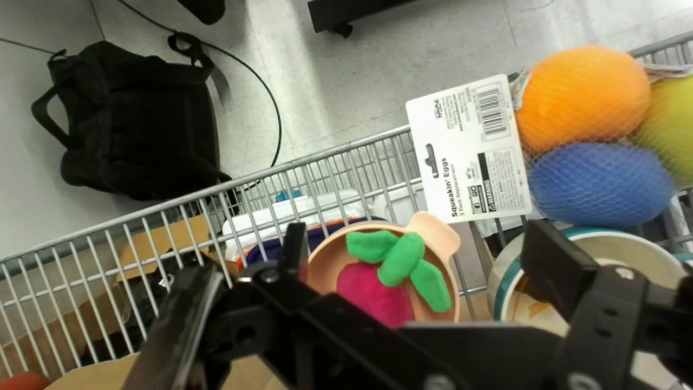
Point [473, 156] has a depth from the camera of 29.3 centimetres.
The z-distance from the camera to point [215, 334] is 10.4 centimetres.
A string stretched from point [542, 91] to point [453, 24] would measure 79.4 centimetres.
The z-distance from the camera to point [425, 317] is 32.1 centimetres.
The camera is separated from point [453, 24] by 96.3 centimetres.
For point [315, 25] versus point [542, 91], the deeper object is point [315, 25].
From the look of it, point [478, 240] is 32.2 centimetres from the camera.
